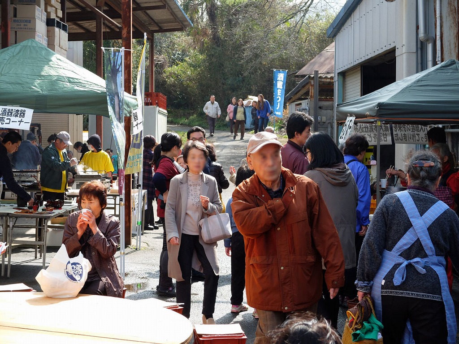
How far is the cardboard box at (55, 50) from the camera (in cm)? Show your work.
Edges: (47, 45), (61, 53)
Actual size ≈ 37.5 cm
Size in pixels = √((61 − 47)² + (53 − 45)²) = 16 px
Focal length ≈ 500 px
Distance from the camera = focal length × actual size ÷ size in pixels = 500 × 37.5 ÷ 16 = 1171.9 cm
